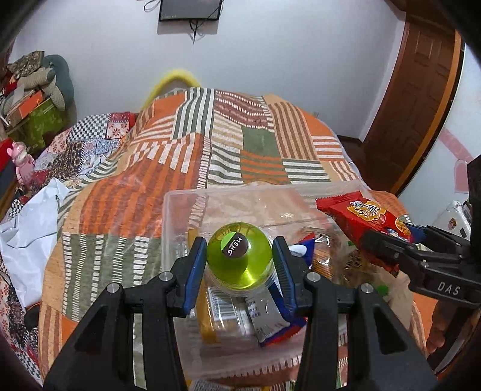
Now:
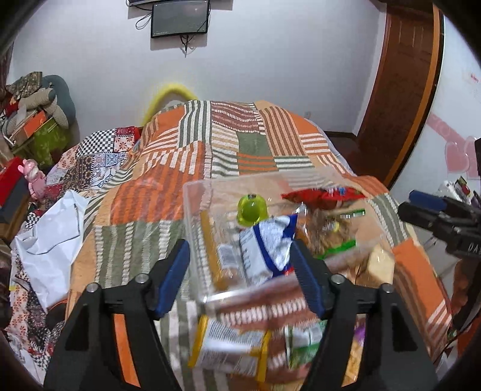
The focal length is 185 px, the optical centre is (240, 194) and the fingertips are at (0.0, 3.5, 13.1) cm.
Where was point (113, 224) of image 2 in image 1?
[83, 232]
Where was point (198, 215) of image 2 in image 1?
[185, 233]
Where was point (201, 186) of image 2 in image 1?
[192, 196]
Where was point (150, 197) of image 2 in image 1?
[127, 202]
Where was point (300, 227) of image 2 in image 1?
[320, 261]
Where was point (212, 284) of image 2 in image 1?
[200, 338]
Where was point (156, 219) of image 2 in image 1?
[132, 233]
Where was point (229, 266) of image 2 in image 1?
[223, 319]
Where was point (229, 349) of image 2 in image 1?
out of view
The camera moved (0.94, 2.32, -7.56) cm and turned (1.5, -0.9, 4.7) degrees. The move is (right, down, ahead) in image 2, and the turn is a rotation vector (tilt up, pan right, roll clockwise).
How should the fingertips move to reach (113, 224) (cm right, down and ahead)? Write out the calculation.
In image 1: (83, 232)
Lens distortion: too large to triangulate
Depth ≈ 25.5 cm
Right of the camera ≈ -21.5 cm
Down from the camera ≈ 5.0 cm
Offset = (right, down, depth) − fingertips = (-21.5, 5.0, 25.5) − (0.0, 3.5, 13.1) = (-21.5, 1.5, 12.4) cm
Between the fingers? no
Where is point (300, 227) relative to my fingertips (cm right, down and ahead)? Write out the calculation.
In image 1: (320, 261)
Lens distortion: too large to triangulate
Depth ≈ 23.4 cm
Right of the camera ≈ 7.9 cm
Down from the camera ≈ 4.4 cm
Offset = (right, down, depth) − fingertips = (7.9, 4.4, 23.4) − (0.0, 3.5, 13.1) = (7.9, 0.9, 10.3) cm
Between the fingers? no
